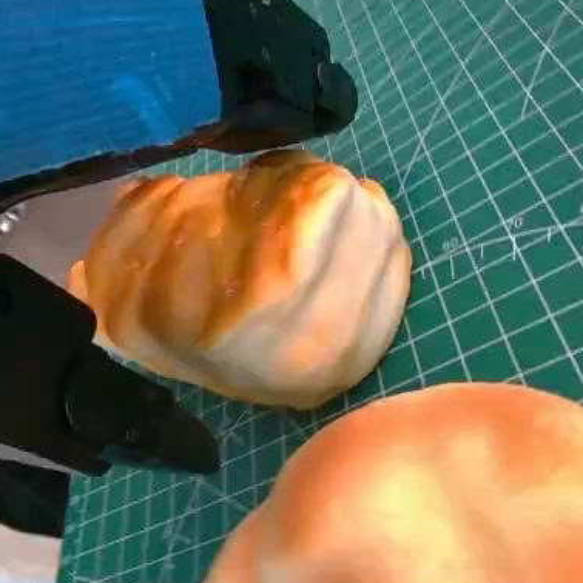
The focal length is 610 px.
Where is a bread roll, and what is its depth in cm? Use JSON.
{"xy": [253, 283], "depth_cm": 12.6}
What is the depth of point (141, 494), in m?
0.180
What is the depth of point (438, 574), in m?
0.065
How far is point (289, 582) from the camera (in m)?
0.075
